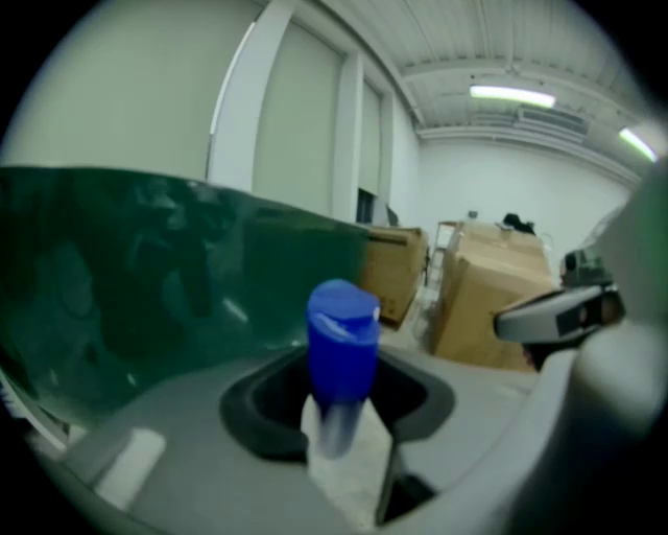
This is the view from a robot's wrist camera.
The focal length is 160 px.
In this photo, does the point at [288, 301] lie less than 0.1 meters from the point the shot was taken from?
no

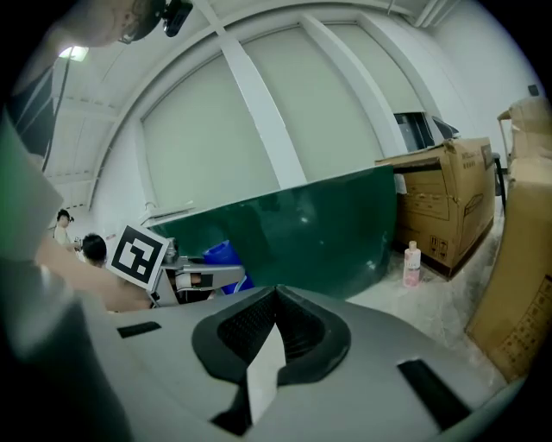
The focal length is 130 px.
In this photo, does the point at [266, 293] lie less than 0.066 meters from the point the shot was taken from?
no

